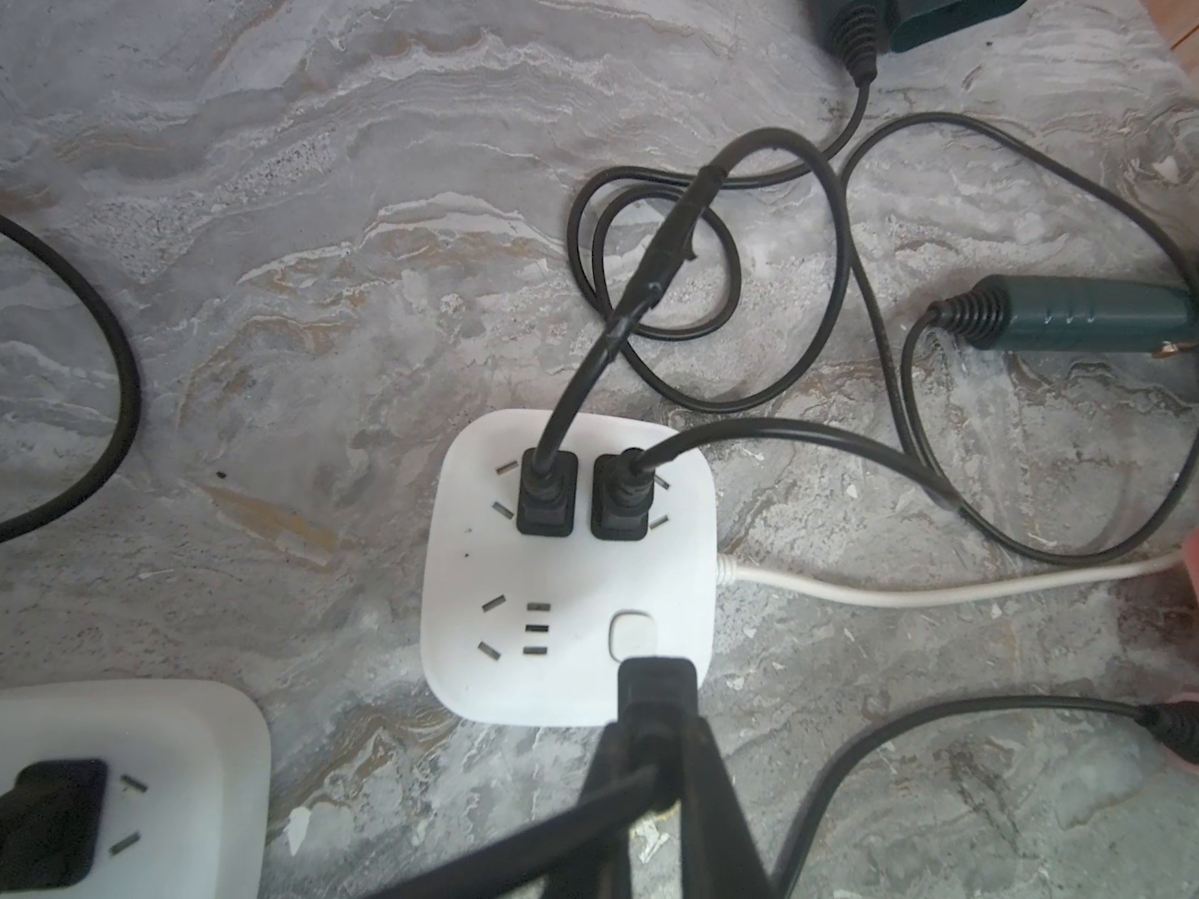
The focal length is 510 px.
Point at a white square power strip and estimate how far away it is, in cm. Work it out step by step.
Pixel: (534, 614)
Edges: (426, 561), (715, 579)
Size in the image = √((715 − 426)² + (579 − 561)²) = 290 px
Physical size ≈ 9.5 cm
Distance = focal length × physical size / size in the image = 510 × 9.5 / 290 = 16.7 cm
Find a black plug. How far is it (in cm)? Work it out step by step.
Pixel: (620, 486)
Edges: (593, 492), (653, 496)
Size in the image = √((653 − 593)² + (496 − 492)²) = 60 px
Physical size ≈ 1.9 cm
Distance = focal length × physical size / size in the image = 510 × 1.9 / 60 = 16.1 cm
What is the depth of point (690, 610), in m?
0.175
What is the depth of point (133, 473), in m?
0.173
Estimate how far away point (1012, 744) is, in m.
0.223
